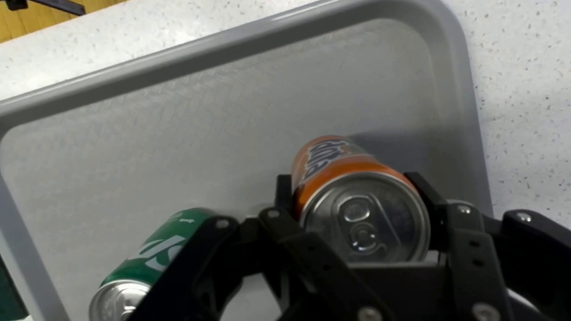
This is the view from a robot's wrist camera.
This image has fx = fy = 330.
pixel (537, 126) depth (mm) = 248
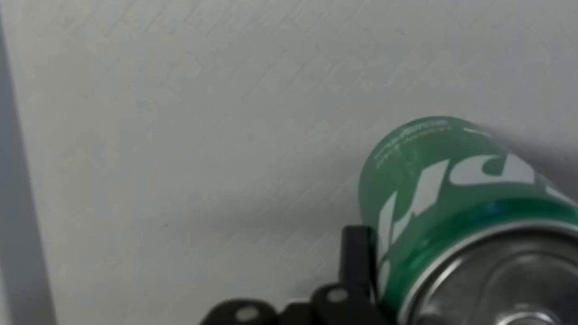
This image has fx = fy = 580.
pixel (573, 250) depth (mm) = 119
